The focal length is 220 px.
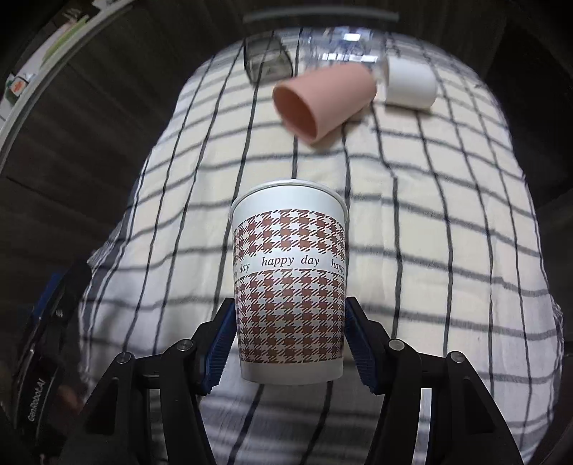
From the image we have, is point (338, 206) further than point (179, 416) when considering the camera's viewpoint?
Yes

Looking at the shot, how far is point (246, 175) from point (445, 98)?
0.308 meters

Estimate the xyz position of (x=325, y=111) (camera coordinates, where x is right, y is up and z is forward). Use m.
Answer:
(0.033, 0.122, 0.174)

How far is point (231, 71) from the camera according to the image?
28.8 cm

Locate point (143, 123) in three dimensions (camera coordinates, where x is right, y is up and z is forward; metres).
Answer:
(-0.599, 0.499, 0.653)

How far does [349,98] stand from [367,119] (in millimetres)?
52

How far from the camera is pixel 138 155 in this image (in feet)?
2.246

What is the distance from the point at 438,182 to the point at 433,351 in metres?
0.171

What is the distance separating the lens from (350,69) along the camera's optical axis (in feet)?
0.566

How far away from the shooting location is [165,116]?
0.759 metres

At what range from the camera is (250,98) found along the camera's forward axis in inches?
10.23

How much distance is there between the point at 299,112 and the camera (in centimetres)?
21.4

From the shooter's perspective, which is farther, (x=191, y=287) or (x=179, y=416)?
(x=191, y=287)

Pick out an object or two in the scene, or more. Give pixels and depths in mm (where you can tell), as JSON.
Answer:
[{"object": "clear bottle", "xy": [340, 48]}, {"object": "pink cup", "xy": [318, 100], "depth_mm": 166}, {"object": "white cup", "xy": [410, 83], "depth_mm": 167}, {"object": "dark glass tumbler", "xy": [267, 60]}, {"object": "checked cloth", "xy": [429, 222], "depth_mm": 184}, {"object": "paper cup", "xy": [289, 282], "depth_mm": 95}]

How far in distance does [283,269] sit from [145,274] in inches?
8.66

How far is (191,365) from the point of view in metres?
0.067

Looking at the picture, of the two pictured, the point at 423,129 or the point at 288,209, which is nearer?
the point at 288,209

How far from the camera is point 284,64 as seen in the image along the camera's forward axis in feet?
0.874
